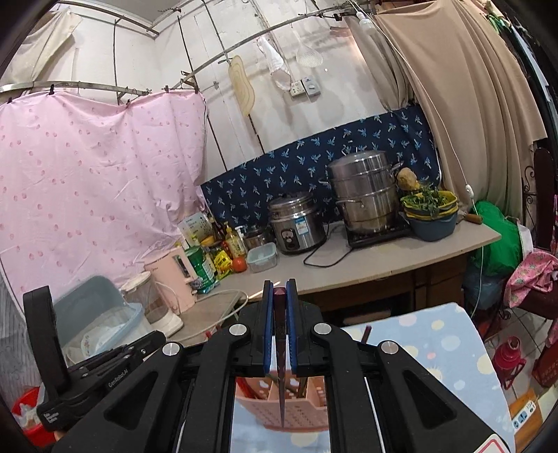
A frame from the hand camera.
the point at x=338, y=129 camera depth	103.4 cm
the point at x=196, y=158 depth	124.5 cm
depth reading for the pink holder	24.1 cm
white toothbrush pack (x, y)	Not in view
